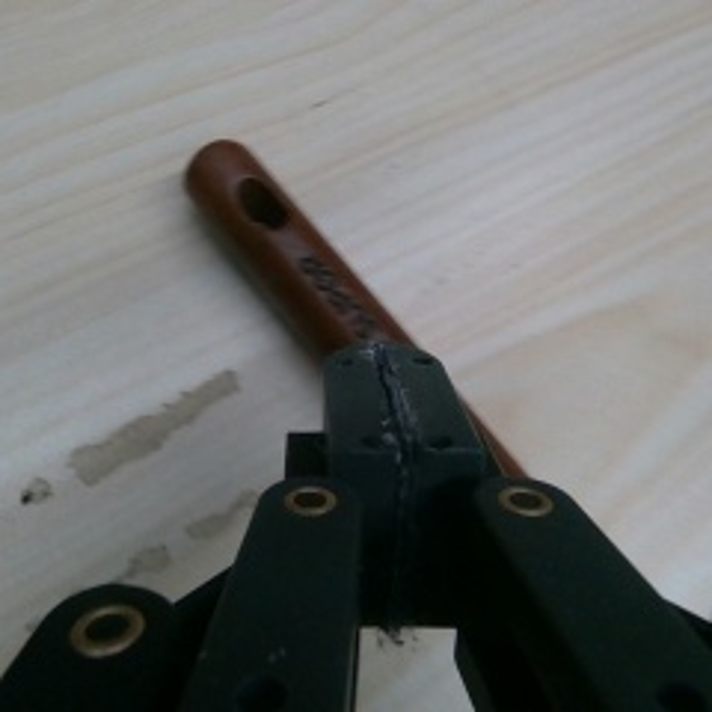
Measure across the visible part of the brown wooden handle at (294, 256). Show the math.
Real size ≈ 1.8 cm
Edges: (259, 286), (320, 234)
Size in pixels = sqrt((320 - 259)^2 + (286 - 234)^2) = 80 px
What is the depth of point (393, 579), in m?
0.08
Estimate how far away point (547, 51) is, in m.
0.18
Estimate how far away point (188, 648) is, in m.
0.06
